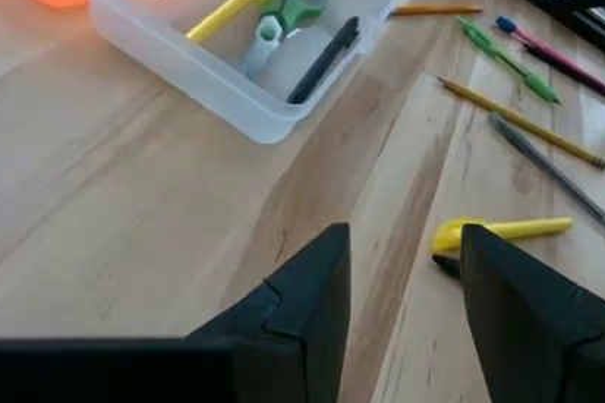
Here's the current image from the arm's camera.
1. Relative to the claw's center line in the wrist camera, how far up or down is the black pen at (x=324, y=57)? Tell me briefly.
Should be 1.3 cm up.
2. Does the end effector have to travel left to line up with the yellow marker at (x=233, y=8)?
Yep.
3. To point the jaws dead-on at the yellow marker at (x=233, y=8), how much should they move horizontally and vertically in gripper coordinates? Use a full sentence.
It's 9.9 cm left and 4.7 cm up in the gripper's frame.
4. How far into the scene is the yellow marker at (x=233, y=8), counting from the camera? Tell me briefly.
It's about 30.8 cm away.
